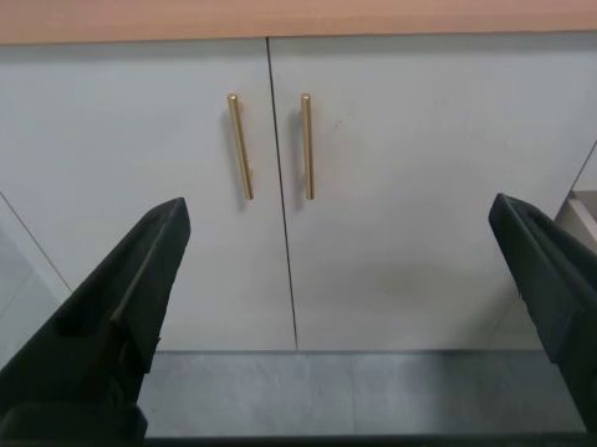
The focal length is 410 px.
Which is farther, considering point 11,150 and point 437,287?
point 437,287

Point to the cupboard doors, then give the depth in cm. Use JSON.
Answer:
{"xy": [413, 224], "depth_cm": 56.7}

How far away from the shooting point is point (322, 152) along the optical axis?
19.08 inches

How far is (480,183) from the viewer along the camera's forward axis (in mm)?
506

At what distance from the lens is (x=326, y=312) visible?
30.50 inches

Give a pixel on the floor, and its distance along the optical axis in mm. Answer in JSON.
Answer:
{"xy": [351, 397], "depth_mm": 835}

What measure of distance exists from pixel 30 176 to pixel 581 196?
74.5 cm

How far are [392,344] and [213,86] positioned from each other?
2.164 feet

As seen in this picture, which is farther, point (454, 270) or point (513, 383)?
point (513, 383)

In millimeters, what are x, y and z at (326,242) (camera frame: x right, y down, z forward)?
(43, 29, 618)

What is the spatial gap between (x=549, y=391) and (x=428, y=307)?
0.37 m

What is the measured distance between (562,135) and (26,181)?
2.252ft

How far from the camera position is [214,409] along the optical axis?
83.6 centimetres

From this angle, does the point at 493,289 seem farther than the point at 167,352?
No

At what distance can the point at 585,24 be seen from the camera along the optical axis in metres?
0.36

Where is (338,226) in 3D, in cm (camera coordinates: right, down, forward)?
(5.9, 0.4, 58.7)

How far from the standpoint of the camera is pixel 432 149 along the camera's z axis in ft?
1.54

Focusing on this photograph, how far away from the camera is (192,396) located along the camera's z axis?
0.85 metres

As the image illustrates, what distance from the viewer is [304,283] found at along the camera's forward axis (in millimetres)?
703
